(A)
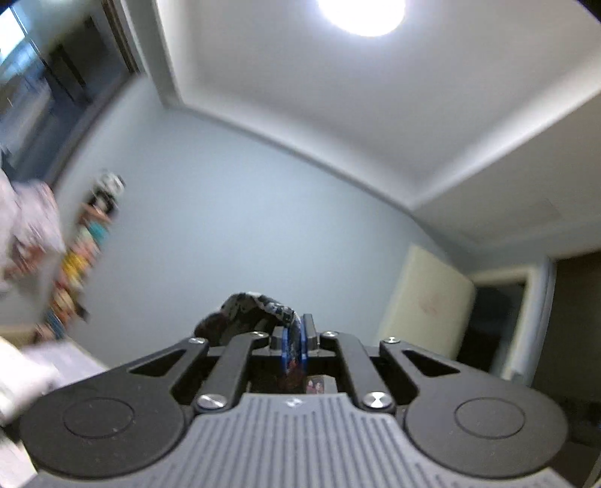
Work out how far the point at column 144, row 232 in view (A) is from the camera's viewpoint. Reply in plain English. I'd say 1.96 metres.
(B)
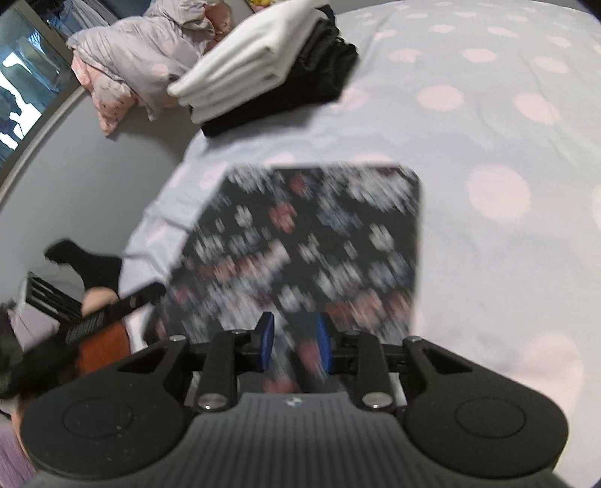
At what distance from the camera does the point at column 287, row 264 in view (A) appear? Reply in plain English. Its depth is about 2.10 metres.
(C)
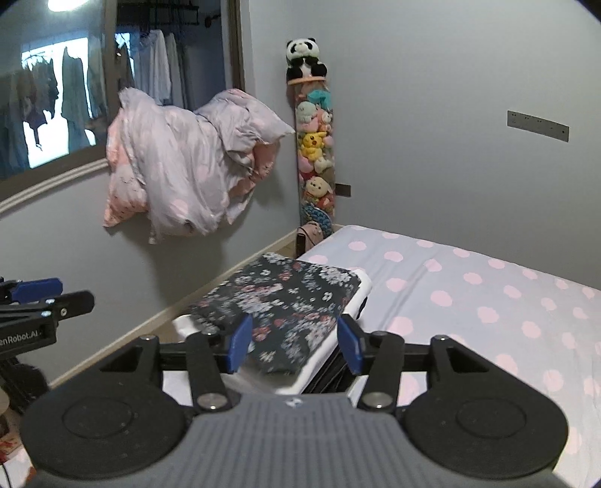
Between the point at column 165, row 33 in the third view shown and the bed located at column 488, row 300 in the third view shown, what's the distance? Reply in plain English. My estimate is 2.62 metres.
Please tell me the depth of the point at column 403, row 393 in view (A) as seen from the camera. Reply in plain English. Its depth is about 0.07 metres.
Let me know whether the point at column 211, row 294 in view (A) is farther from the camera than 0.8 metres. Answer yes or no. yes
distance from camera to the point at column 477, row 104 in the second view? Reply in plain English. Depth: 0.28 metres.
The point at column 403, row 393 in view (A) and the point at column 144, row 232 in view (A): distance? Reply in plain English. About 2.26 metres apart.
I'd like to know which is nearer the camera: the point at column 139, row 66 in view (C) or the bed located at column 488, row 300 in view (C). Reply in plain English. It's the bed located at column 488, row 300 in view (C).
